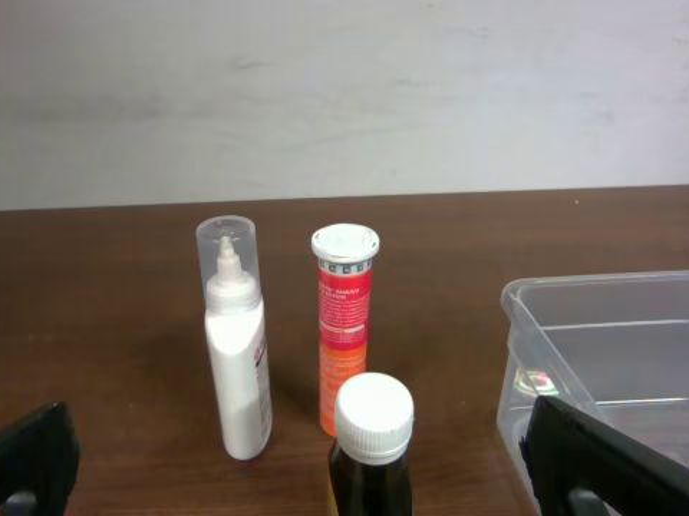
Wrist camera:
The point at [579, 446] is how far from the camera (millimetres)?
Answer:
~81 millimetres
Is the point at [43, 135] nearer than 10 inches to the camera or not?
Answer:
no
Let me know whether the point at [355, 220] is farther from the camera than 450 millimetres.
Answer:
yes
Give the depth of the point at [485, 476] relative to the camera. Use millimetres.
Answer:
~279 millimetres
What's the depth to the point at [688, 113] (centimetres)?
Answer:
~62.8 centimetres
